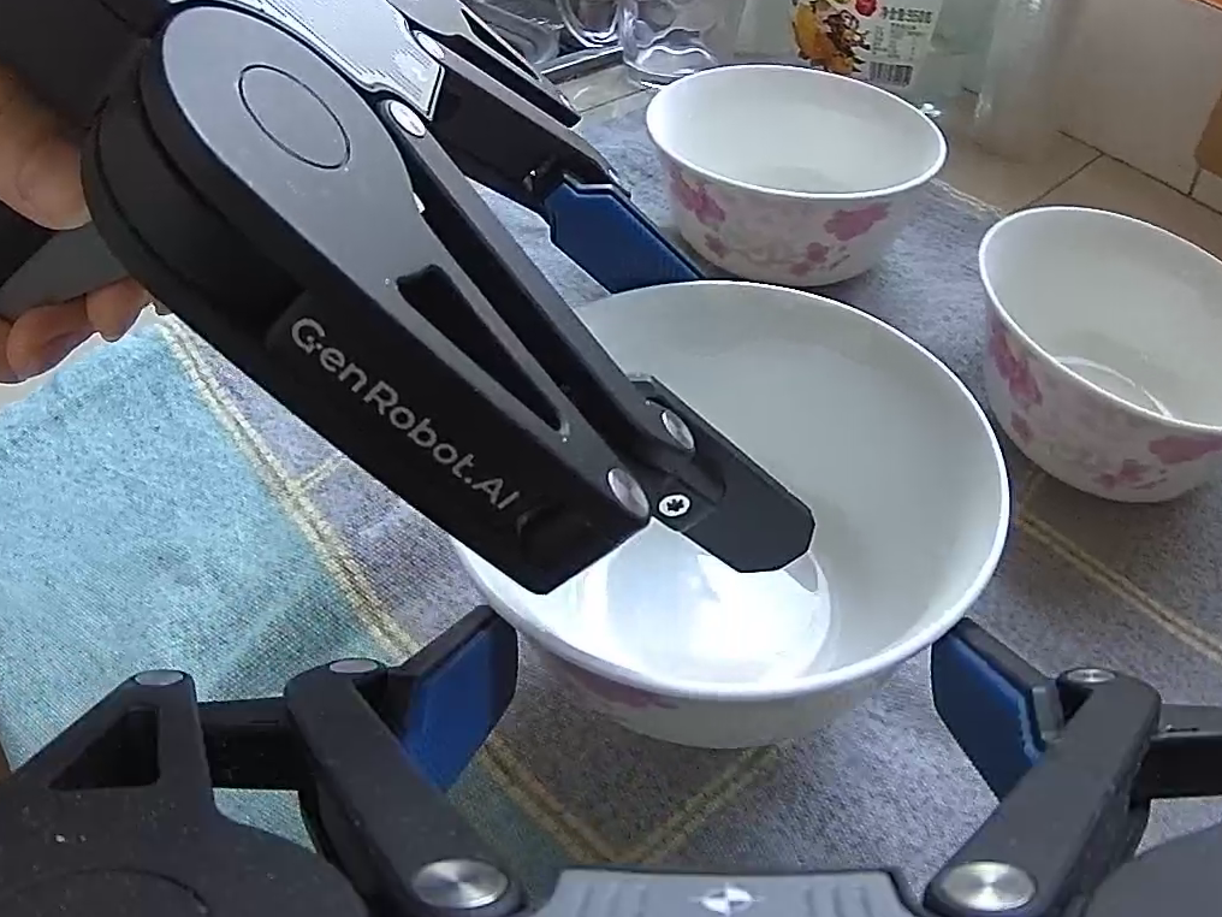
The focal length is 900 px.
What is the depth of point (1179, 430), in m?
0.214
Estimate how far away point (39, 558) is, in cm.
21.1
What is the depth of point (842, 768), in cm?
19.7
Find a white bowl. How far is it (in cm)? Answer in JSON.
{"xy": [740, 137], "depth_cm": 35.8}
